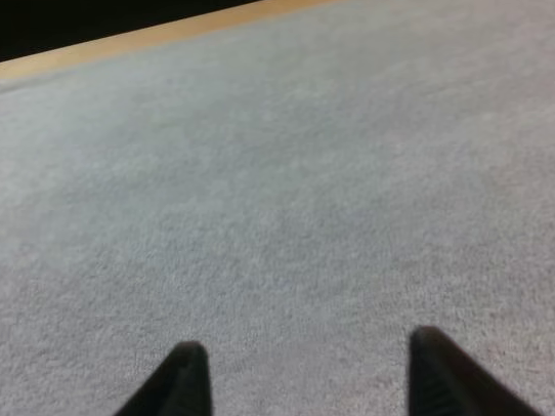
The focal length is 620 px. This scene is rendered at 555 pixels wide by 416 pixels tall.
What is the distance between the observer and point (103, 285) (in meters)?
0.47

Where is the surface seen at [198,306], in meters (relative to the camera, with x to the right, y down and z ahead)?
(-0.056, 0.069, 0.437)

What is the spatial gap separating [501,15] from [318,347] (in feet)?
1.34

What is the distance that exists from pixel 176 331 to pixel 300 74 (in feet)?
1.00

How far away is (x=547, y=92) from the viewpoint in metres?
0.52

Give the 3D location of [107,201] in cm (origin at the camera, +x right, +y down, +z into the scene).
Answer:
(-14.8, -0.6, 54.0)

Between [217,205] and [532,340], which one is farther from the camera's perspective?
[217,205]

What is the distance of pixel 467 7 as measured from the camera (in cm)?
64.4

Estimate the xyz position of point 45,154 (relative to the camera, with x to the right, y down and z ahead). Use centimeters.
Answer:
(-22.7, -5.3, 61.3)

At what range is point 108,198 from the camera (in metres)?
0.54

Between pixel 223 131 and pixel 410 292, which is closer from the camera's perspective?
pixel 410 292

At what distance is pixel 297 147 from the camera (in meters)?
0.54

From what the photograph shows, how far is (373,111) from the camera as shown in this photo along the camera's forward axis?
55.4cm

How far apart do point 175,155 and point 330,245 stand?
0.19 meters

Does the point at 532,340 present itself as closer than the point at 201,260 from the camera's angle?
Yes

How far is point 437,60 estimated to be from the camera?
588mm

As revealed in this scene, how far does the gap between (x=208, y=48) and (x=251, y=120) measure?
0.15 metres

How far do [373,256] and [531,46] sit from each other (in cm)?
28.1

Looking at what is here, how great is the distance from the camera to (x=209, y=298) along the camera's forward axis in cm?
44.0

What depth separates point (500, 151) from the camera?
19.13 inches

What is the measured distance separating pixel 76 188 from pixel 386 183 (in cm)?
27.7
